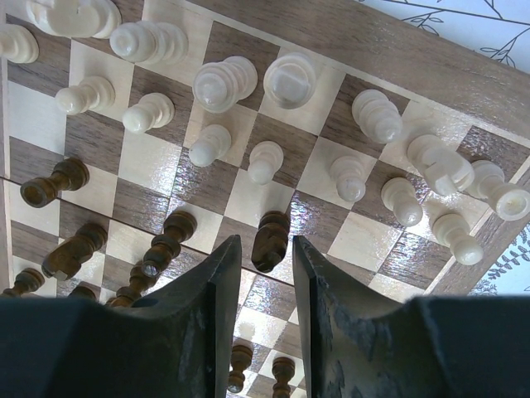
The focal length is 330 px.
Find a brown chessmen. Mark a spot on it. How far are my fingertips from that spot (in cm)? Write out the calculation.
Where the fingertips would meet: at (264, 244), depth ≈ 14.9 cm
Brown chessmen: at (70, 176), depth ≈ 16.7 cm
Forward = object depth - fingertip depth = 16.7 - 14.9 = 1.8 cm
Right of the fingertips ≈ -10.1 cm
Down from the fingertips ≈ -3.3 cm
Distance = sqrt(forward^2 + right^2 + down^2) = sqrt(1.8^2 + (-10.1)^2 + (-3.3)^2) = 10.8 cm
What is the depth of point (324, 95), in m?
0.14
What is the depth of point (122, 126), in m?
0.16
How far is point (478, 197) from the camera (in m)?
0.16
